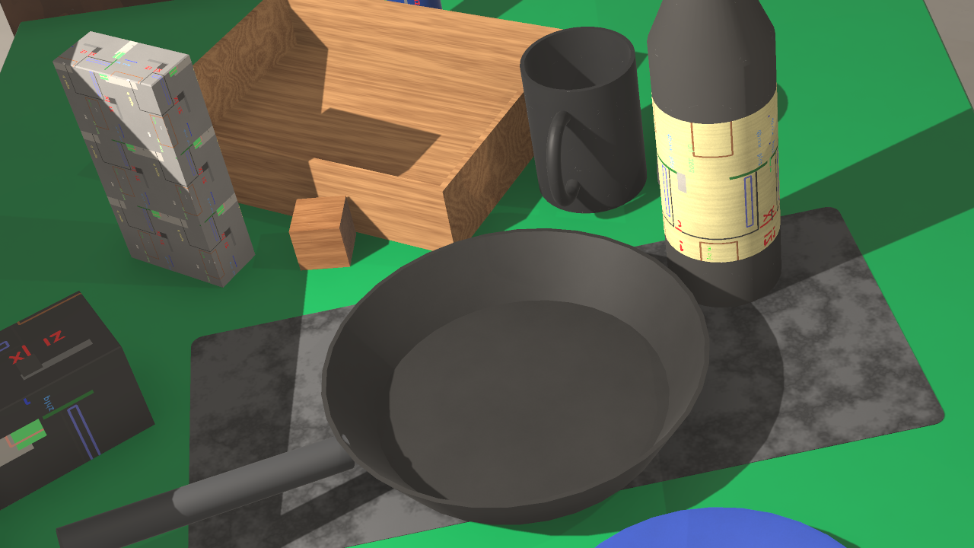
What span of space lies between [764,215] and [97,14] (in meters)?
0.740

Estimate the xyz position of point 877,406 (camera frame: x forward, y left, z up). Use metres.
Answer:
(0.907, -0.236, -0.080)

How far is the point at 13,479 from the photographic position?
944 millimetres

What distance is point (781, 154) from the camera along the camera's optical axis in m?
1.102

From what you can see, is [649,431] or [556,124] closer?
[649,431]

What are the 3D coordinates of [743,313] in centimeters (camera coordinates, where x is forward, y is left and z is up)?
(98.3, -16.8, -2.6)

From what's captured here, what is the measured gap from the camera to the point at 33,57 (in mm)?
1368

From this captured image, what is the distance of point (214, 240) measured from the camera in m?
1.060

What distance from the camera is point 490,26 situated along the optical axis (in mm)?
1190

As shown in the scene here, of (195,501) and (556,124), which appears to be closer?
(195,501)

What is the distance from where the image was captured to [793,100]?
3.772 feet

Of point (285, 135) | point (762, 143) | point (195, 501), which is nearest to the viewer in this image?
point (195, 501)

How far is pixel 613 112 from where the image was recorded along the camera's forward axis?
1.033 meters

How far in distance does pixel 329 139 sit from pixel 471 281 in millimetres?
243

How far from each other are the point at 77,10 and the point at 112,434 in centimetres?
58.3

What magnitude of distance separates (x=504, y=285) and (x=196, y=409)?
221mm

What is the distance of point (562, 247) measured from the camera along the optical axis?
3.295 feet

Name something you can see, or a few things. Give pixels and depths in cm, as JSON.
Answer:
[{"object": "block", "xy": [323, 233], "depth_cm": 106.0}, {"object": "pan", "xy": [482, 387], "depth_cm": 96.3}]
